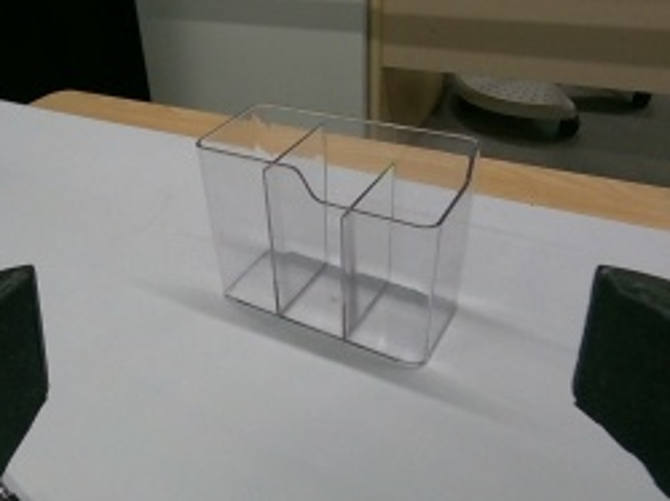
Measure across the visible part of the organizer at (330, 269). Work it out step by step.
True size ≈ 11.0 cm
Edge pixels: (310, 326), (343, 120)
Size in the image = √((343 − 310)² + (326 − 120)²) = 209 px
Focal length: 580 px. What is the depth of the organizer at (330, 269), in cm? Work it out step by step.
Distance = focal length × true size ÷ size in the image = 580 × 11.0 ÷ 209 = 30.5 cm
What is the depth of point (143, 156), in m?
0.523
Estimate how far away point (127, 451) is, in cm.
26.5
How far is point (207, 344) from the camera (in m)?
0.318
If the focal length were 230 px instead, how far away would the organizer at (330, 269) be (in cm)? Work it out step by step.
Distance = focal length × true size ÷ size in the image = 230 × 11.0 ÷ 209 = 12.1 cm
